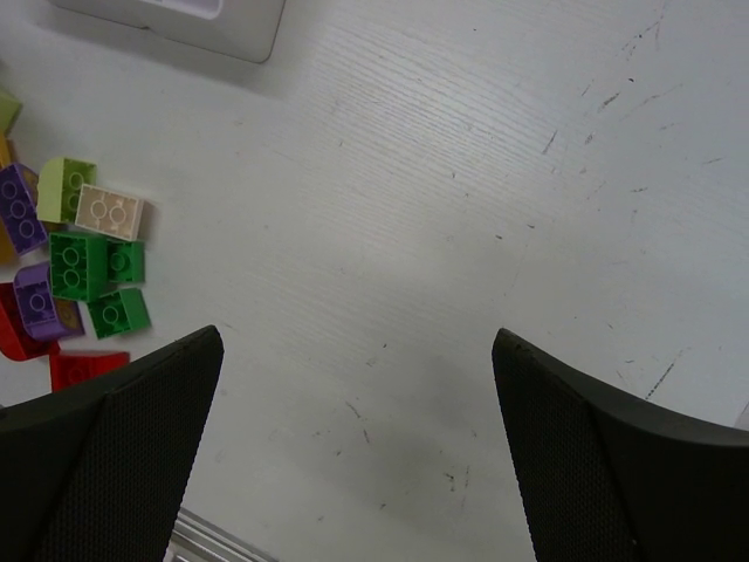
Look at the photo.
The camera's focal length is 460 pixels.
Q1. If the camera pans left, does the yellow-green lego at (63, 176) leave the frame later or earlier than whatever is at the centre right now?
A1. later

Q2. Ranking the objects by how close they appear to the image's bottom edge, closest first, does the yellow-green lego at (63, 176) rank above the green brick at (118, 313)?
A2. no

Q3. Is nudging the yellow-green lego at (63, 176) to the left in the camera frame the way to close the gap between it and the gripper?
A3. no

